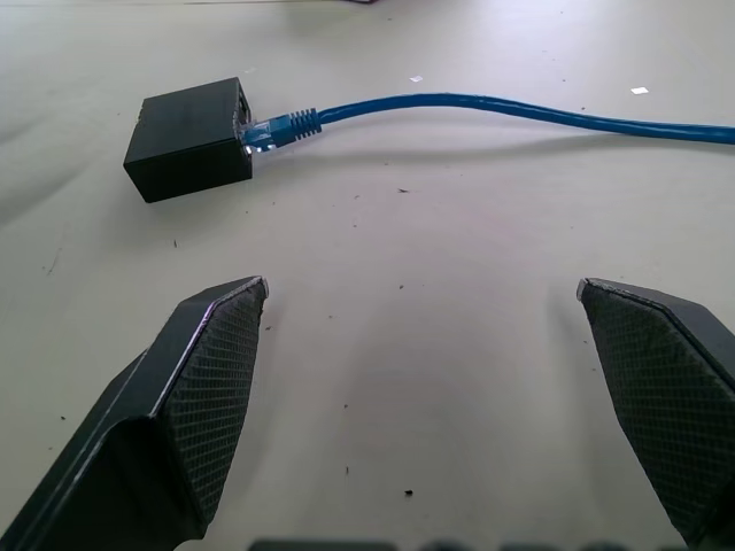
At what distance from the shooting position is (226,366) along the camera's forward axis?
78 millimetres

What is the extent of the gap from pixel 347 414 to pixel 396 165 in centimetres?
8.9

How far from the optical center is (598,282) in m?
0.094

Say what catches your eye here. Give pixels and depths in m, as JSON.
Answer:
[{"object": "small black box", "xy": [190, 139], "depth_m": 0.159}]

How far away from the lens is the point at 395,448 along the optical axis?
9.7 centimetres

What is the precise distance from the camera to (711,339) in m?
0.066

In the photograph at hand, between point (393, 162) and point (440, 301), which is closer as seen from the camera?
point (440, 301)

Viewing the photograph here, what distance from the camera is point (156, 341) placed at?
0.068 m

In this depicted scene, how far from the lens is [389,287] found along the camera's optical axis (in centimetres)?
12.4

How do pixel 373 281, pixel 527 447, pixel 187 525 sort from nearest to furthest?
pixel 187 525 < pixel 527 447 < pixel 373 281

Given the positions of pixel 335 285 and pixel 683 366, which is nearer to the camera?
pixel 683 366

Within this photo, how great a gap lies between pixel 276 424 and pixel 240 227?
0.232 feet

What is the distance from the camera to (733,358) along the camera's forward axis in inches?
2.43

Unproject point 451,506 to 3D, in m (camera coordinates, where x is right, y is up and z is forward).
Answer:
(0.018, -0.046, 0.088)

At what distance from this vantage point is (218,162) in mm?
160

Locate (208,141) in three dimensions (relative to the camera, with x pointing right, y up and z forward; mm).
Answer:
(-53, 46, 156)

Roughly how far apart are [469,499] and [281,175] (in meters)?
0.121

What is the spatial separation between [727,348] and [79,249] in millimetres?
175
